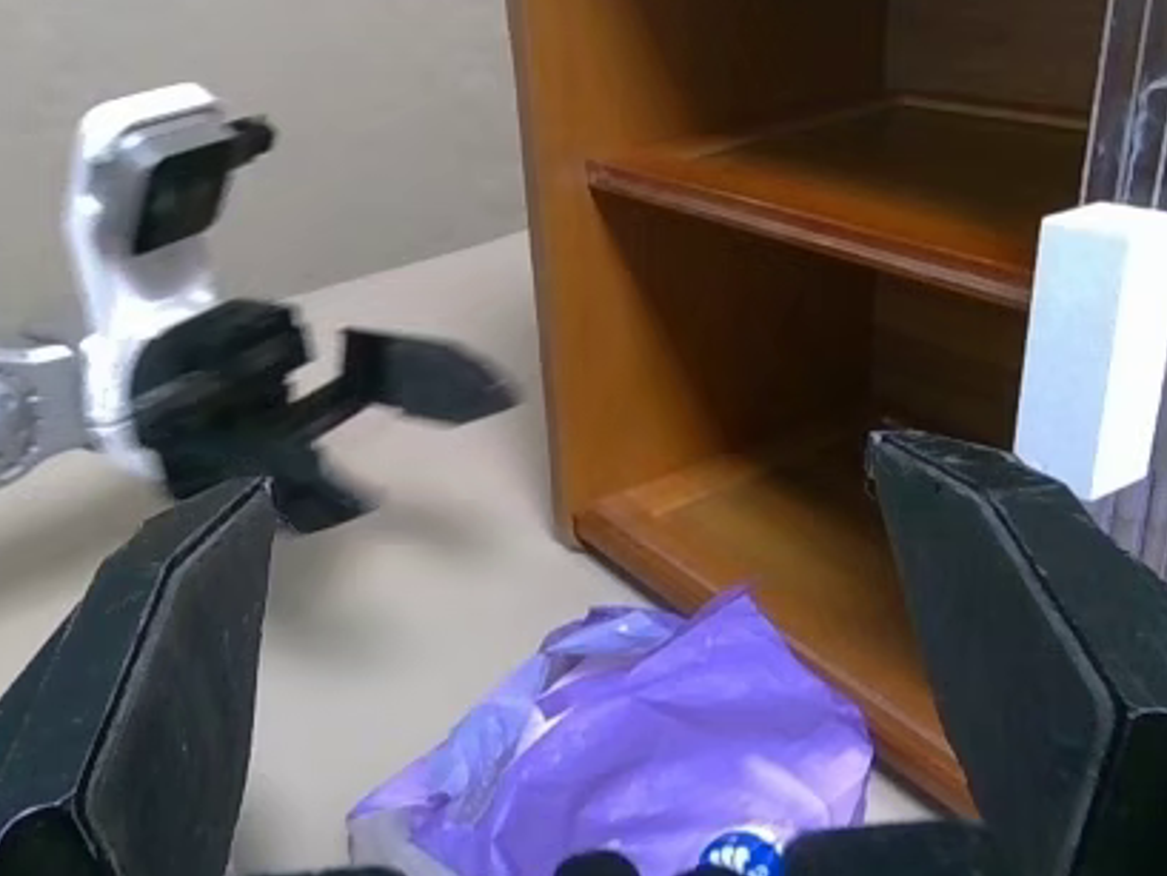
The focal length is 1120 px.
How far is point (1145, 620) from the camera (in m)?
0.07
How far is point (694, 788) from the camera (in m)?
0.27
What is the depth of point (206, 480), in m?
0.37
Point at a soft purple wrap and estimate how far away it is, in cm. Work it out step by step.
Position in the image: (654, 734)
Opposite edges: (405, 835), (820, 681)
Span in pixels = √((820 − 405)² + (835 − 681)²) = 443 px
Real span ≈ 11.3 cm
Depth = focal length × real span / span in pixels = 1120 × 11.3 / 443 = 28.6 cm
